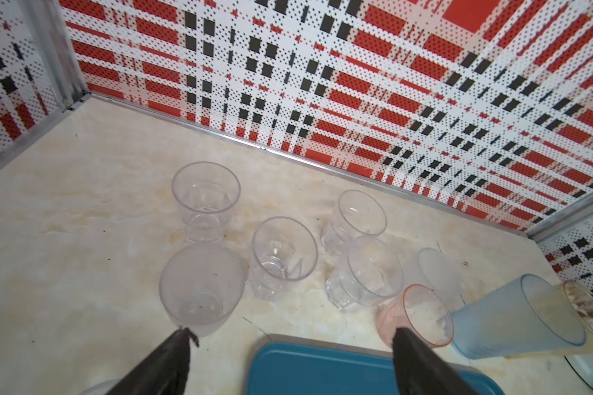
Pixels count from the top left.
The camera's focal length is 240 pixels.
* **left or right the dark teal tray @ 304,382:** right
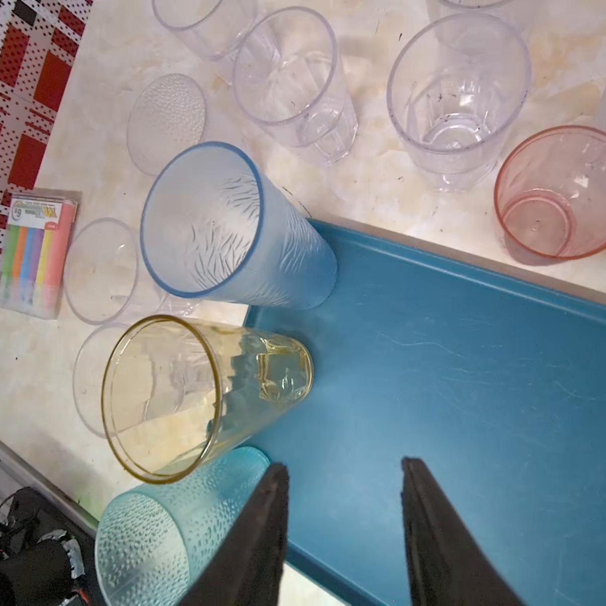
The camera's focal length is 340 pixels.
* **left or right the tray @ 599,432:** right
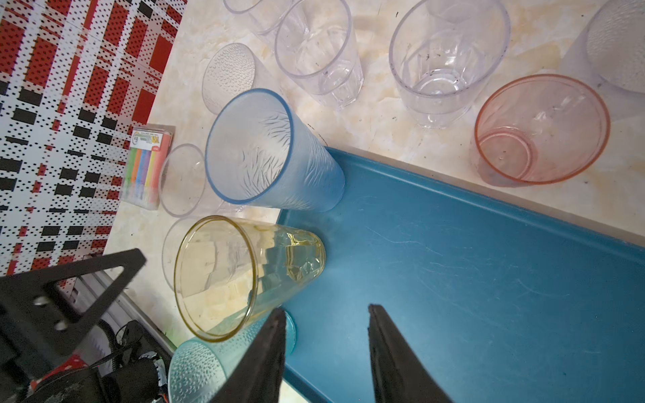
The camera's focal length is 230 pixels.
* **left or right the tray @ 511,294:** right
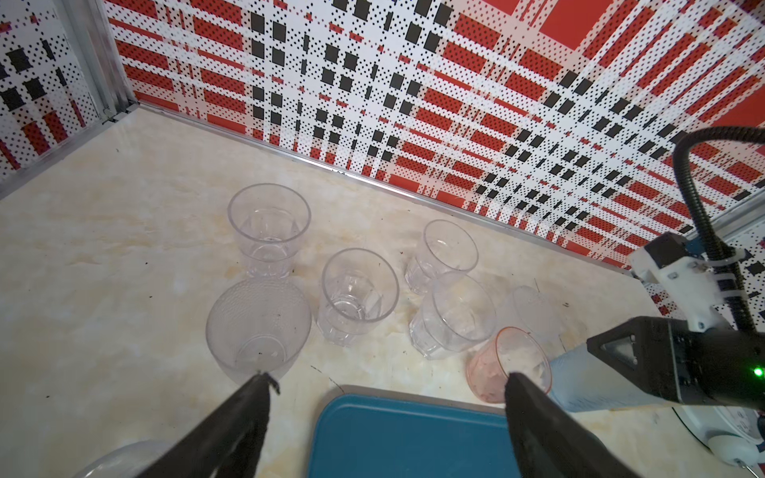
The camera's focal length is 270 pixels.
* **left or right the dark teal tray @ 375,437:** left
